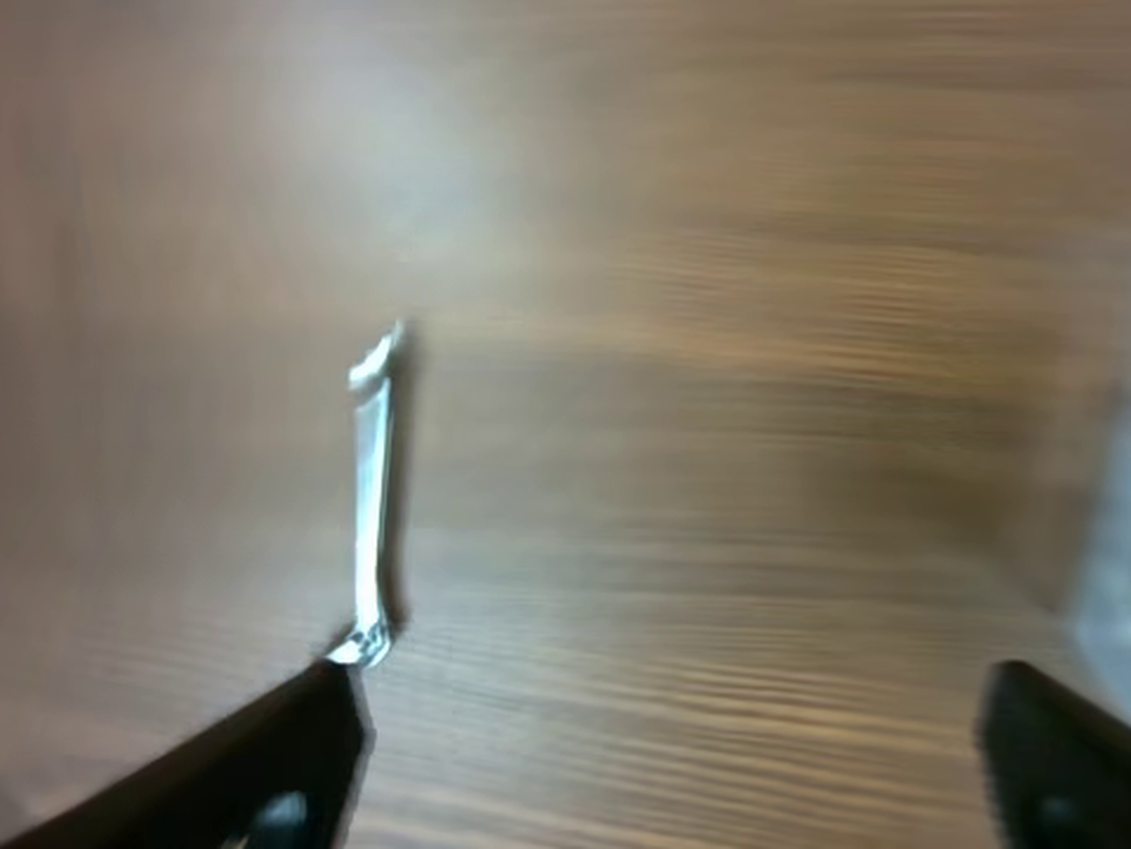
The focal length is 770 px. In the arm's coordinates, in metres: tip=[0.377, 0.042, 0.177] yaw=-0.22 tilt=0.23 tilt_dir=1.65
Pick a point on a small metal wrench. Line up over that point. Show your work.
Small metal wrench: at (361, 649)
Spot straight below the gripper: (714, 397)
Error right in the picture ≈ -0.142 m
Error up in the picture ≈ -0.109 m
Picture right, in the arm's axes = (cos(yaw), sin(yaw)) = (cos(-0.22), sin(-0.22)) = (0.976, -0.218)
Picture up, in the arm's axes = (-sin(yaw), cos(yaw)) = (0.218, 0.976)
Move = error right · picture right + error up · picture up = -0.142 · (0.976, -0.218) + (-0.109) · (0.218, 0.976) = (-0.162, -0.075) m
Target = tip + move = (0.377, 0.042) + (-0.162, -0.075) = (0.215, -0.033) m
Distance to move = √((-0.162)² + (-0.075)²) = 0.179 m
Already lined up (within 0.02 m)? 0.179 ≥ 0.02, so no
